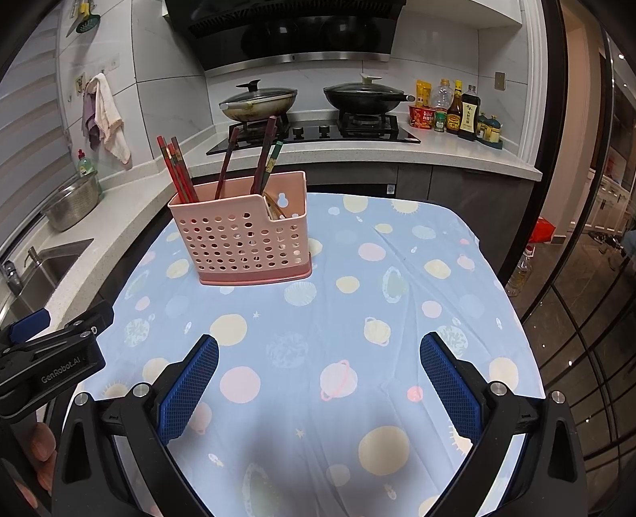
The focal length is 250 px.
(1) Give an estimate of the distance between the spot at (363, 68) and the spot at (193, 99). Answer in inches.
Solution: About 32.2 inches.
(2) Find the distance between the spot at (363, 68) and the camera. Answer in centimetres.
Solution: 94.4 centimetres or so.
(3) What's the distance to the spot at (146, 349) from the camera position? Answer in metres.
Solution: Maybe 0.273 metres.
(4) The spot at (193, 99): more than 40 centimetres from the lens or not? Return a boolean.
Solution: true
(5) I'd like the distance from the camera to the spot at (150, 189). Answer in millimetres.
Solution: Depth: 590 millimetres.
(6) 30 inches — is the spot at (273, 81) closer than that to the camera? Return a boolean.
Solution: false
